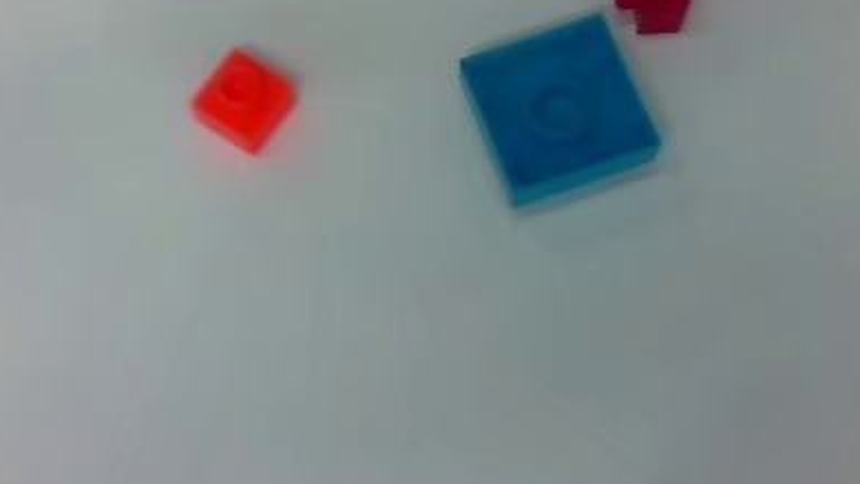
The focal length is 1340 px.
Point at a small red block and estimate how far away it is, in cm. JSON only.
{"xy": [246, 98], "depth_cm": 27.6}
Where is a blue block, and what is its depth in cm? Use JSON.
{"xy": [560, 109], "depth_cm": 27.1}
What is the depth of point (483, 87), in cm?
27.3
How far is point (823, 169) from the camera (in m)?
0.274
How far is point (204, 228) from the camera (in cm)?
27.6
